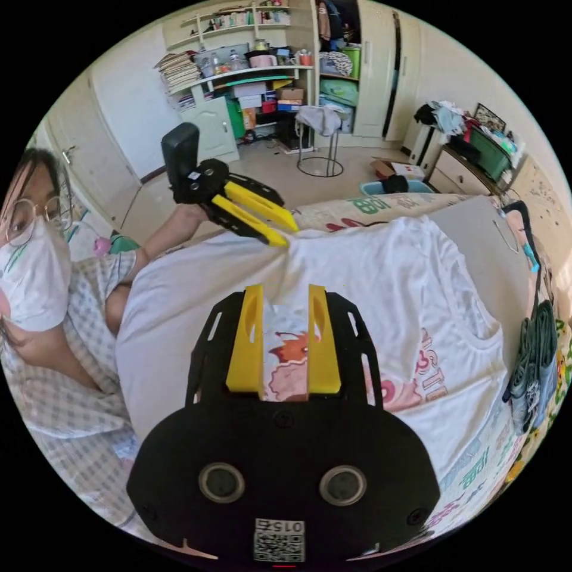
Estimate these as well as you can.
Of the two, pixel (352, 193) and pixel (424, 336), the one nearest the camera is pixel (424, 336).
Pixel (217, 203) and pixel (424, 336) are 36.5 cm apart.
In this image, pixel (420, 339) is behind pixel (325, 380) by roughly 15.2 cm.
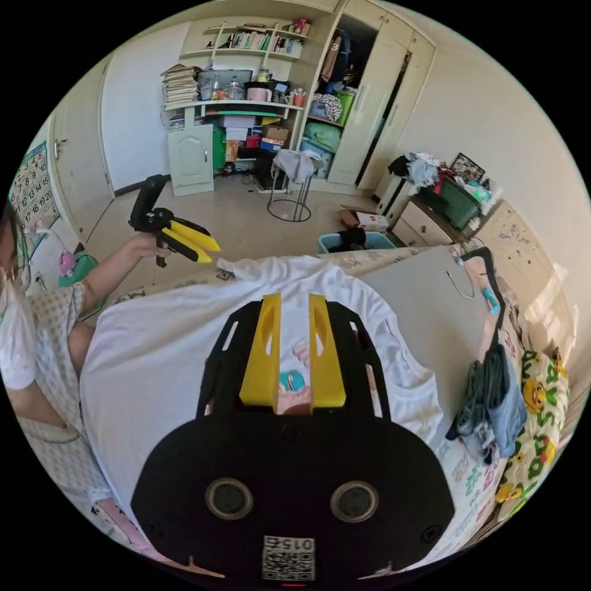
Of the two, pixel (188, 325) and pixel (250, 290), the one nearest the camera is pixel (188, 325).
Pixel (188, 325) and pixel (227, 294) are 10.5 cm apart.
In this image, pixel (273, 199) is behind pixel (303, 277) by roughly 127.3 cm.
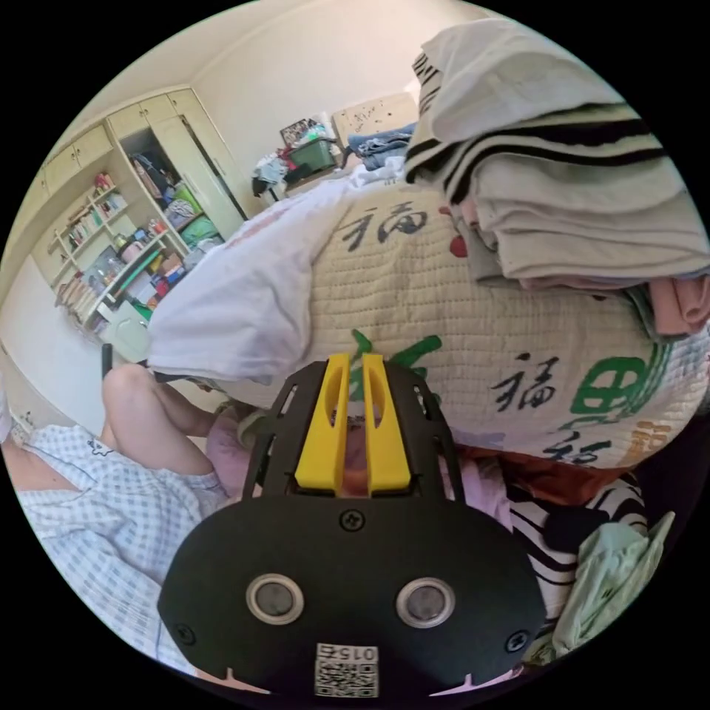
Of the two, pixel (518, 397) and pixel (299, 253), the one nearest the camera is pixel (518, 397).
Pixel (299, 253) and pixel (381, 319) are 14.0 cm apart.
